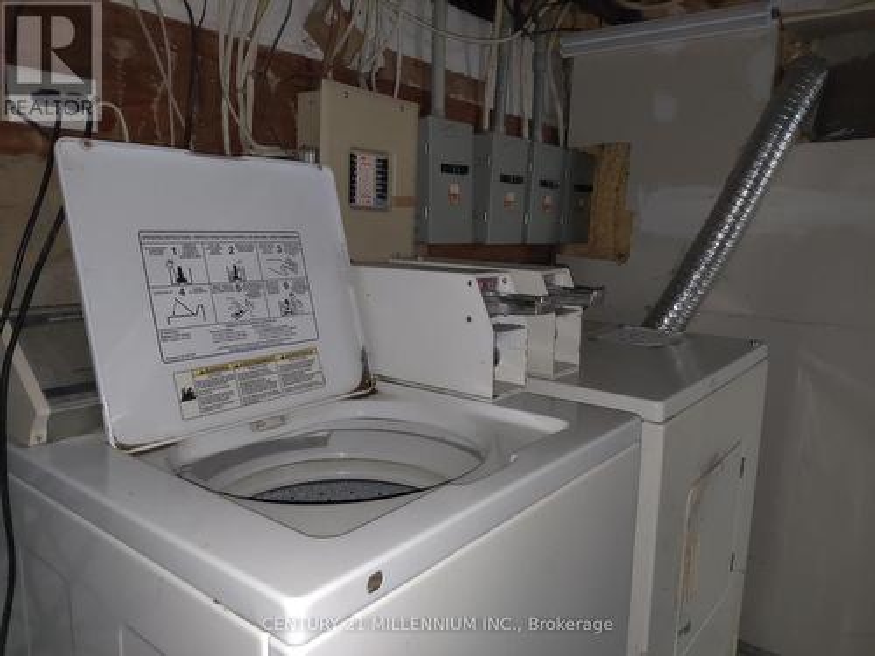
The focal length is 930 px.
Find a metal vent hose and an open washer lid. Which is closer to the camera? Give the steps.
Metal vent hose: at (739, 196), depth: about 212.4 cm
Open washer lid: at (207, 287), depth: about 146.7 cm
Comparison: 146.7 < 212.4
Closer: open washer lid
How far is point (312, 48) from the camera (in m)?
1.886
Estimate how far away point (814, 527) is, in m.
2.239
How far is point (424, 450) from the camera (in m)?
1.593
